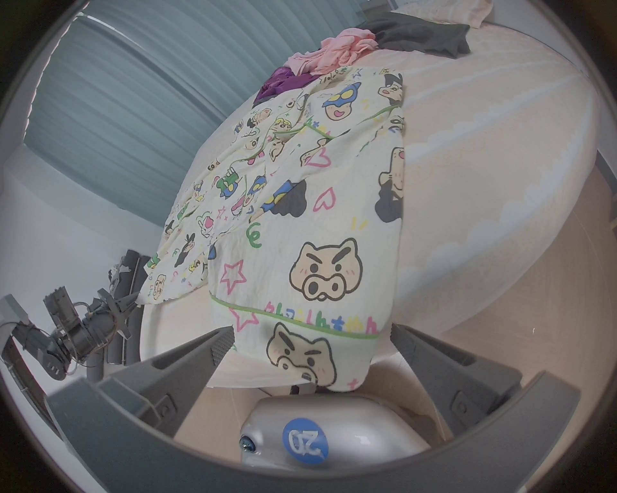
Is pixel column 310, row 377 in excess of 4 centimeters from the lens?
Yep

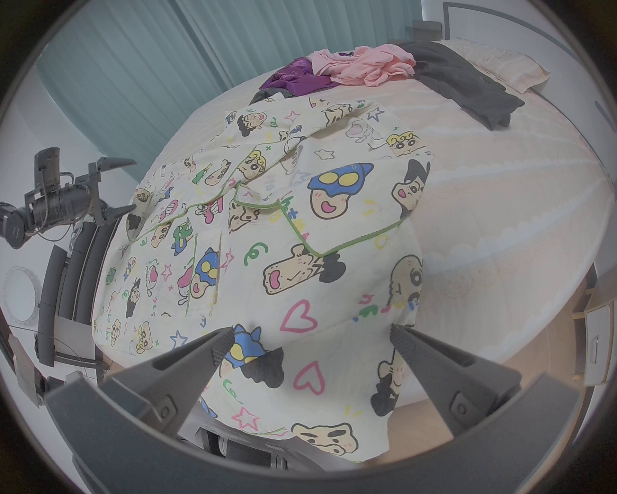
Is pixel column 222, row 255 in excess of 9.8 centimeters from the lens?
Yep

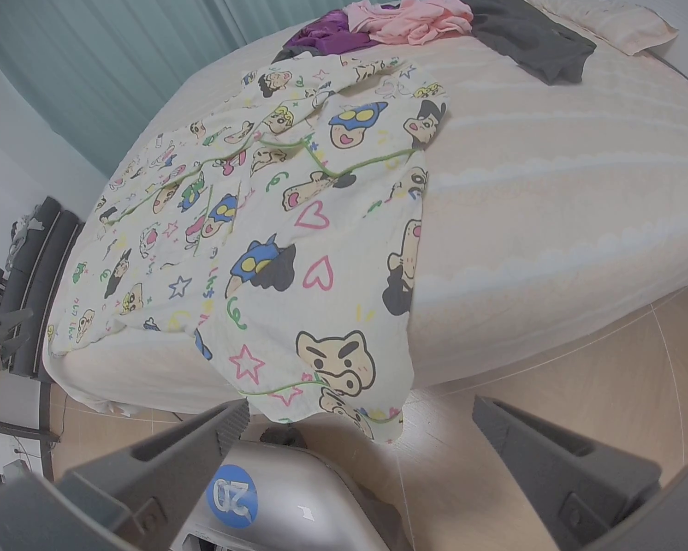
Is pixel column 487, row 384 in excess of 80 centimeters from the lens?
Nope

